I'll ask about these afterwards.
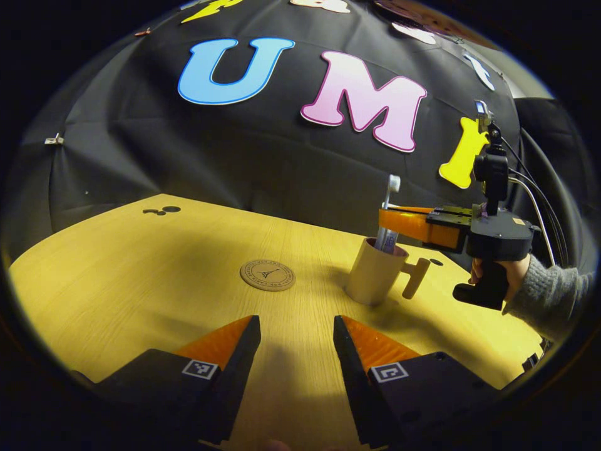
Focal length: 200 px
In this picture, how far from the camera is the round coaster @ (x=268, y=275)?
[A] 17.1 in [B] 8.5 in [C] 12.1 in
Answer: [C]
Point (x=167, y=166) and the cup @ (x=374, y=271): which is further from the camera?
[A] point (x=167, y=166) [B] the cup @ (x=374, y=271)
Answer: [A]
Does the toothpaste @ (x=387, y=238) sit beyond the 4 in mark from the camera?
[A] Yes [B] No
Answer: [A]
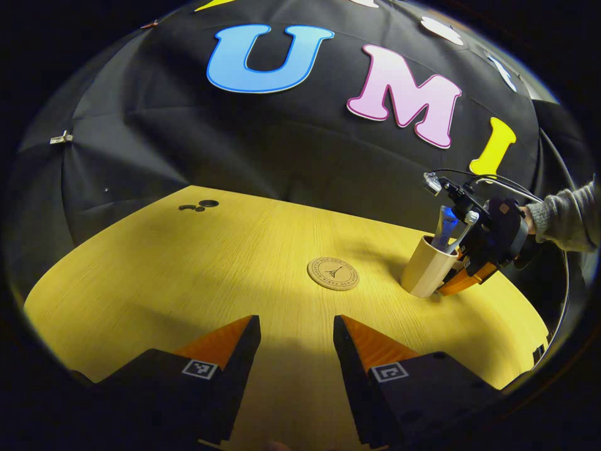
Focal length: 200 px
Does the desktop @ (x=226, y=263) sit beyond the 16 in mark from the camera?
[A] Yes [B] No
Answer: [B]
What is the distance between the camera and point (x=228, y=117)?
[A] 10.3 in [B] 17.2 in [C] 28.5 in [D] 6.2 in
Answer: [B]
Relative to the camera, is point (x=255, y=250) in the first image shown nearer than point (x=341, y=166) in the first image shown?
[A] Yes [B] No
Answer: [A]
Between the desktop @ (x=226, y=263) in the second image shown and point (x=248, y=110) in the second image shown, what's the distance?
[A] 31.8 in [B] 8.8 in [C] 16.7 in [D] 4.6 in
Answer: [C]
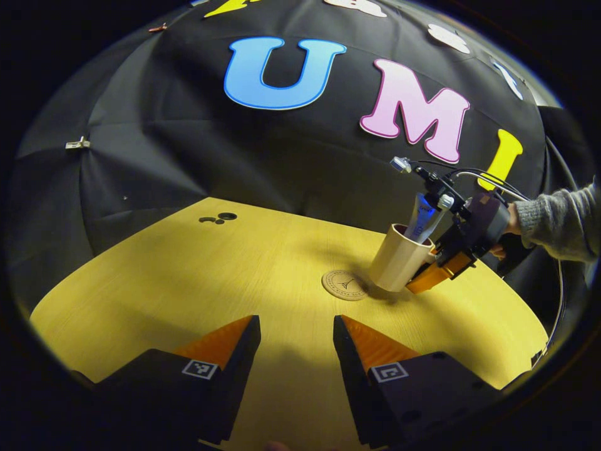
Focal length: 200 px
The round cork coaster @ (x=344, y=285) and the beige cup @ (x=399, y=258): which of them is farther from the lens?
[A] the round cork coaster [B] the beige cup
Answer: [A]
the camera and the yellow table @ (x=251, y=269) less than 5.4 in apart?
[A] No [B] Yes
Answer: [A]
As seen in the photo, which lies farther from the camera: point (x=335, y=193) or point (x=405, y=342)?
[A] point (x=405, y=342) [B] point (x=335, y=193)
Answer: [B]
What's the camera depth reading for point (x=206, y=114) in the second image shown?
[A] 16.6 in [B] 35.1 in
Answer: [A]
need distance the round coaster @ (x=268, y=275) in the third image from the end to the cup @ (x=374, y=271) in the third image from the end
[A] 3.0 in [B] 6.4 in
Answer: [B]
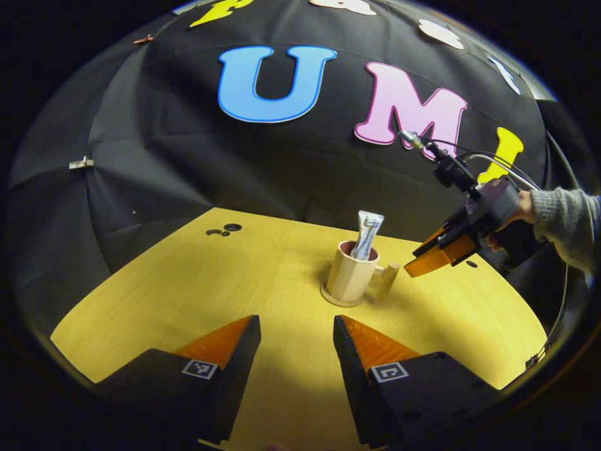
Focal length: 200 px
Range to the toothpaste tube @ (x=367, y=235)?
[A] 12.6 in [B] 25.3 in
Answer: [A]
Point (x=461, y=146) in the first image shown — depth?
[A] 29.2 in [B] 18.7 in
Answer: [B]
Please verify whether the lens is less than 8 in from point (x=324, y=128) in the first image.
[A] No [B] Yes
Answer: [A]
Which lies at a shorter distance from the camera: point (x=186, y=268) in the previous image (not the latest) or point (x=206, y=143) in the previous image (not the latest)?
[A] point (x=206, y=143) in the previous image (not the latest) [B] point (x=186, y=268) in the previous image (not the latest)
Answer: [B]
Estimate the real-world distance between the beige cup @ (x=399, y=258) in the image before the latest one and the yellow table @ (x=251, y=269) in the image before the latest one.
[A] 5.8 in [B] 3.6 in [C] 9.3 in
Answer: [C]
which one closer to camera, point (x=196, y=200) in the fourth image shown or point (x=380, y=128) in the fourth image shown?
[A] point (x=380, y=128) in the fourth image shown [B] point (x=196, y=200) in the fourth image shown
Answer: [A]
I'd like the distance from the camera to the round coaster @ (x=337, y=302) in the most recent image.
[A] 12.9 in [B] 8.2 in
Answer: [A]
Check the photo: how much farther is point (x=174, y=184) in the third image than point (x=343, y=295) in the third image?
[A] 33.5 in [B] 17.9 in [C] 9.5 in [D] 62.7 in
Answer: [C]
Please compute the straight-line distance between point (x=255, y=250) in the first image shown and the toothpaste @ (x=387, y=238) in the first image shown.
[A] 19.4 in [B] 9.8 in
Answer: [B]
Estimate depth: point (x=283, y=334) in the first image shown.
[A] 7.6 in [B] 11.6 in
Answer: [A]
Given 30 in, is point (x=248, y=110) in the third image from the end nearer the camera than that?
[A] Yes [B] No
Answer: [A]
